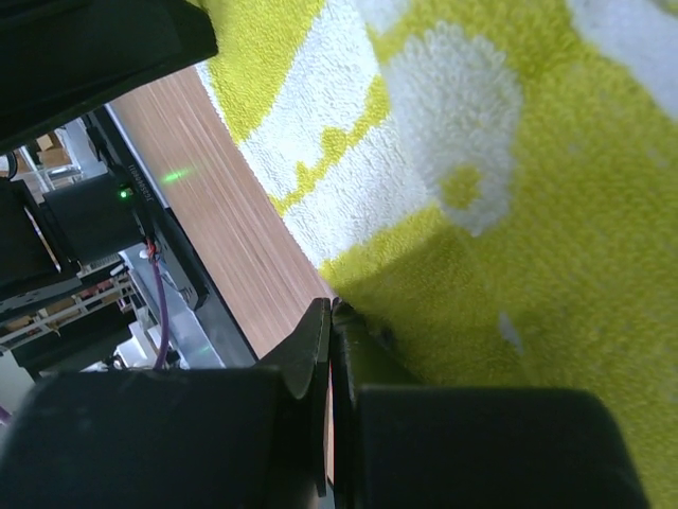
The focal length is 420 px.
Q: depth of pixel 66,84
Measure in inches. Answer in a sentence.
A: The camera sees pixel 66,84 at a depth of 4.4 inches.
Q: Estimate the depth separation of pixel 268,133 relative to pixel 423,439. Measure in inches. Answer in a sentence.
A: The depth gap between pixel 423,439 and the farther pixel 268,133 is 3.8 inches.
Q: Checking: how far is pixel 529,253 from my camera right now (inches)? Answer in a sentence.
A: The z-distance from the camera to pixel 529,253 is 3.0 inches.
Q: What depth would a depth sensor at the camera report for pixel 520,318 (inches)? Answer in a sentence.
A: The z-distance from the camera to pixel 520,318 is 3.2 inches.
